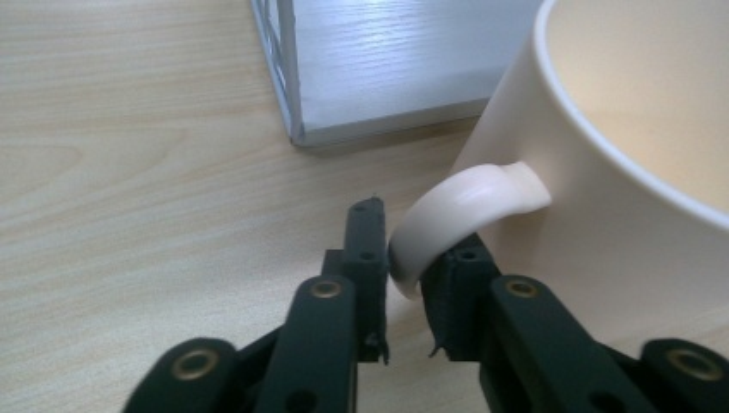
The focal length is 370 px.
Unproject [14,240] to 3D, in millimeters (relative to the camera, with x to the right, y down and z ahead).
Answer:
(-129, 12, 137)

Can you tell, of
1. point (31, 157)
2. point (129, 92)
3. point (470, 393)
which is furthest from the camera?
point (129, 92)

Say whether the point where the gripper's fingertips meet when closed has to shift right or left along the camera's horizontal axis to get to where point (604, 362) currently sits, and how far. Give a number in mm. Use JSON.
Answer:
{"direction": "right", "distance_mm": 24}

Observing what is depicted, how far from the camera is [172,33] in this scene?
20.0cm

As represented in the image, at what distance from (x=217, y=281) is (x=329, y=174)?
0.063m

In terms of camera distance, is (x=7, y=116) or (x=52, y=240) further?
(x=7, y=116)

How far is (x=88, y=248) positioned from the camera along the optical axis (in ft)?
0.453

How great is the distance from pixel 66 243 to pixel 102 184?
0.027 metres

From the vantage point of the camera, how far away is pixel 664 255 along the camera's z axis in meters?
0.085

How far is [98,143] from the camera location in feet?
0.528

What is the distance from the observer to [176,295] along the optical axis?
133 mm

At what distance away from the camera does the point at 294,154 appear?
0.169 m

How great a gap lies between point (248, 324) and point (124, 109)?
119 millimetres

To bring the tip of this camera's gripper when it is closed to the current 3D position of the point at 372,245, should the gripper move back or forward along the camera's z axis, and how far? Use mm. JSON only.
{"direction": "back", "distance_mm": 31}

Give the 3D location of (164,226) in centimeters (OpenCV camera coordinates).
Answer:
(-7.9, 0.8, 14.5)

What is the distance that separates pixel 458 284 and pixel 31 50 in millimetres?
232

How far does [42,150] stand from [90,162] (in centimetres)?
2.1

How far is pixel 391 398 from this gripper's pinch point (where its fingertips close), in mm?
58

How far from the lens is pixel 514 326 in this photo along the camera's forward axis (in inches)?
2.37

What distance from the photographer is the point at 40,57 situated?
182mm

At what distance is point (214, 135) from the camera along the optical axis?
0.555 feet

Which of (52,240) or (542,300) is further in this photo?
(52,240)

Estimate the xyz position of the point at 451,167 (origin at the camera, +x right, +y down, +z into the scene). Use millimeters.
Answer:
(38, -17, 165)

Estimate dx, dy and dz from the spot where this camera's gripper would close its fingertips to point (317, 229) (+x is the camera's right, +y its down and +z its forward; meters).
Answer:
(-0.029, 0.002, 0.038)

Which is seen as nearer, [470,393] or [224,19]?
[470,393]

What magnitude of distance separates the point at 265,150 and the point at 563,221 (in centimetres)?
12.3

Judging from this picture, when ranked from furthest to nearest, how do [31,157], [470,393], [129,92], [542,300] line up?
[129,92] → [31,157] → [470,393] → [542,300]
